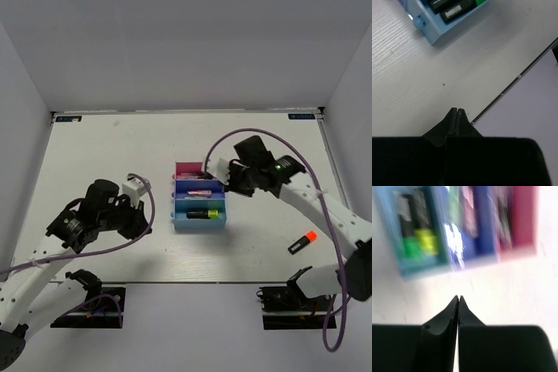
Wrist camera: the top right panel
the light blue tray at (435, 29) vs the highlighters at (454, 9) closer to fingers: light blue tray
